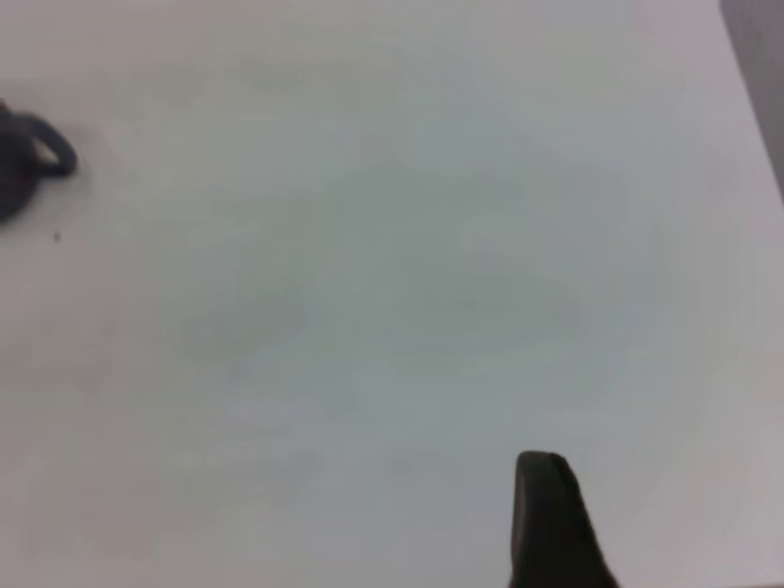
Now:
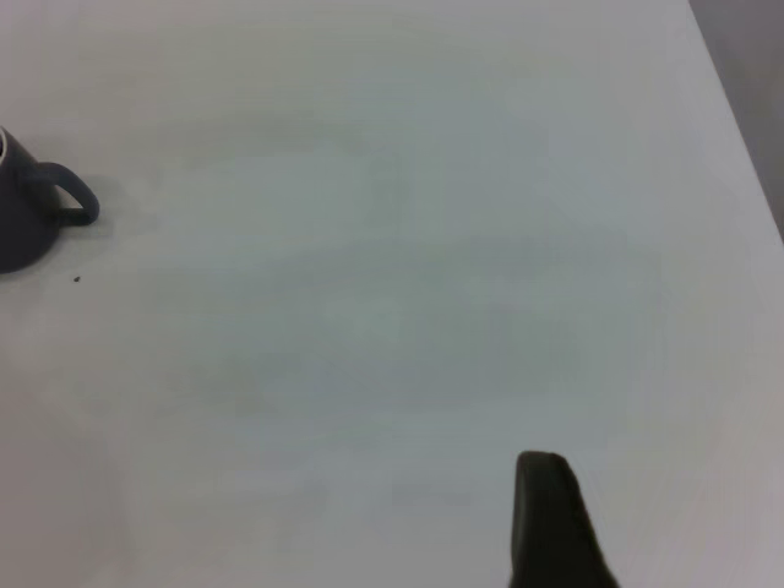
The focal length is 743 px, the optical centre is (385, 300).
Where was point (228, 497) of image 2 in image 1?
[217, 461]
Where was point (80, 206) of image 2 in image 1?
[57, 159]
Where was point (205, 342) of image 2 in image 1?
[191, 302]
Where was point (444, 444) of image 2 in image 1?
[435, 406]
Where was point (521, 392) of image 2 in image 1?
[513, 354]
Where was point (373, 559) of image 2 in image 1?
[363, 521]
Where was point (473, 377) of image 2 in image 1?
[465, 339]
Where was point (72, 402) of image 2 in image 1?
[56, 363]
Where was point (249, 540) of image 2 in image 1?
[239, 503]
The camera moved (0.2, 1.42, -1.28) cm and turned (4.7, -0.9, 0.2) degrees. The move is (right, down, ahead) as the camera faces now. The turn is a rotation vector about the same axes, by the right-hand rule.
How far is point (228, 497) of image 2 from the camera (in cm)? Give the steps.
Match in image 1: (217, 461)
Lens distortion: small
Without the rotation = (217, 461) rotated by (-4.7, 0.9, -0.2) degrees = (226, 526)
Parallax in y = 526 - 497 = 29 px
Pixels from centre = 526 - 300 = 226 px
Depth = (focal length × move down - pixels from centre × move ahead) / parallax = (743 × 1.42 - 226 × (-1.28)) / 29 = (1055.06 - (-289.28)) / 29 = 1344.34 / 29 = 46.4 cm
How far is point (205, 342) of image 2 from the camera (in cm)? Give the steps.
Match in image 1: (191, 302)
Lens distortion: small
Without the rotation = (191, 302) rotated by (-4.7, 0.9, -0.2) degrees = (203, 364)
Parallax in y = 364 - 342 = 22 px
Pixels from centre = 364 - 300 = 64 px
Depth = (focal length × move down - pixels from centre × move ahead) / parallax = (743 × 1.42 - 64 × (-1.28)) / 22 = (1055.06 - (-81.92)) / 22 = 1136.98 / 22 = 51.7 cm
